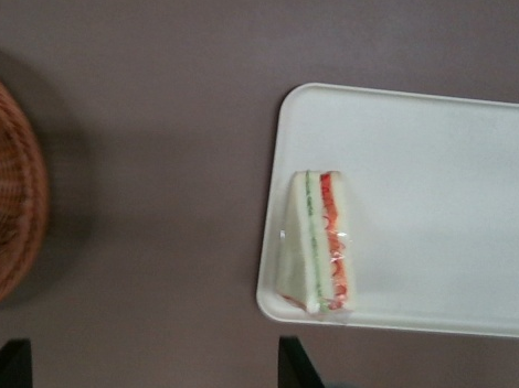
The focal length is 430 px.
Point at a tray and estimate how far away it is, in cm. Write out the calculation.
Position in the image: (457, 204)
Edges: (410, 330), (426, 95)
Size in the image = √((426 − 410)² + (330 − 95)²) = 236 px
Real size ≈ 26.9 cm
Distance from the camera = focal length × real size ÷ size in the image = 430 × 26.9 ÷ 236 = 49.0 cm
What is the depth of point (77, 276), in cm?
47.7
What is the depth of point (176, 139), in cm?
44.9
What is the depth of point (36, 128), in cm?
44.2
